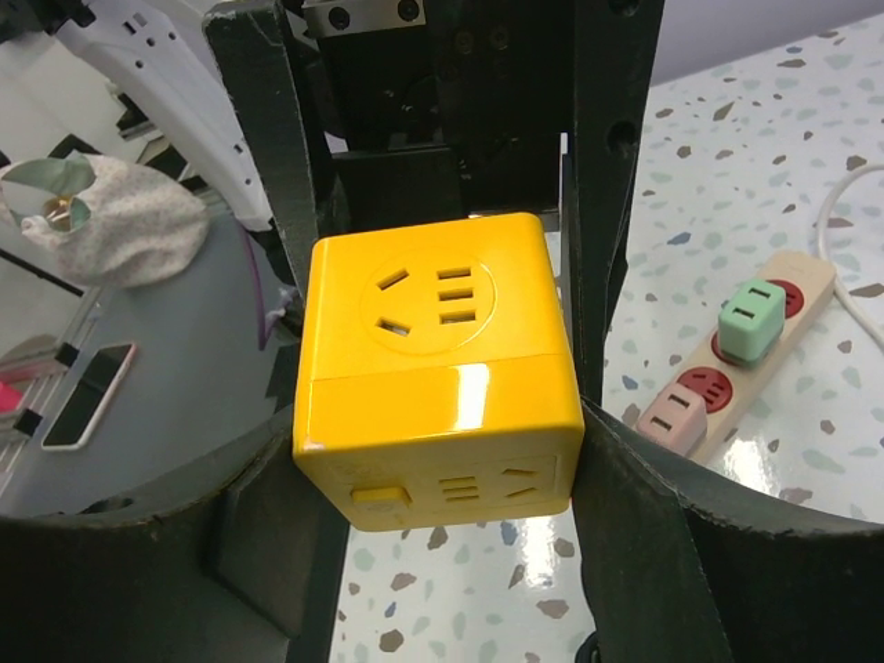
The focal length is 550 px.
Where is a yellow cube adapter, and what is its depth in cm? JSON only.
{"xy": [437, 401], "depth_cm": 10.5}
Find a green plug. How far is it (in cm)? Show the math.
Pixel: (753, 316)
Opposite edges: (726, 355), (778, 285)
Apparent size = √((778 - 726)² + (355 - 285)²) = 87 px
True size ≈ 5.4 cm
Depth = focal length × true size / apparent size = 550 × 5.4 / 87 = 34.1 cm
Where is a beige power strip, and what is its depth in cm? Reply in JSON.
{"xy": [803, 270], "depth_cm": 39.5}
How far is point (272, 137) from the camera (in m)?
0.145
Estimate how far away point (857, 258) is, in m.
0.415
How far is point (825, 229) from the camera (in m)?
0.436
